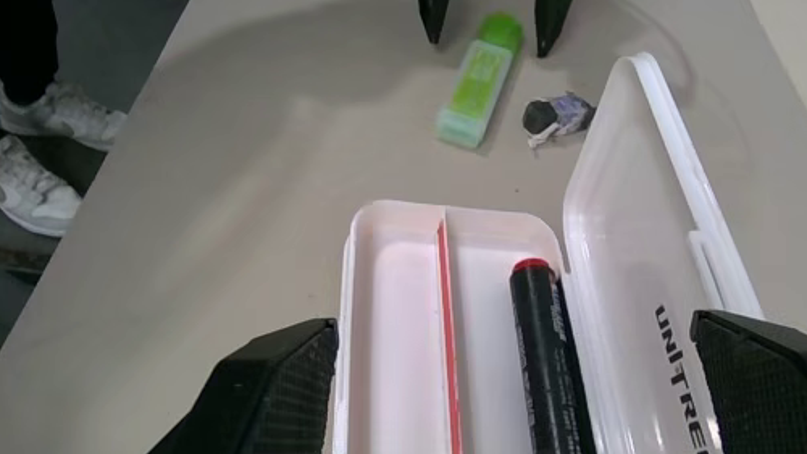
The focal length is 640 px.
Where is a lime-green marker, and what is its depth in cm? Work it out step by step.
Location: (464, 120)
Endpoints: (461, 71), (501, 88)
Apparent size = √((501 - 461)² + (88 - 71)²) = 43 px
Actual size ≈ 2.3 cm
Distance = focal length · actual size / apparent size = 640 · 2.3 / 43 = 34.2 cm
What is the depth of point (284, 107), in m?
0.30
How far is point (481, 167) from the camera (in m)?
0.31
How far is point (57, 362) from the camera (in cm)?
21.0
